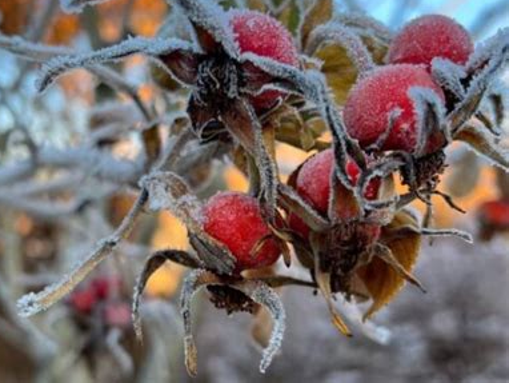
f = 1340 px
the frozen berry at (x=384, y=103) physical width = 1.6 cm
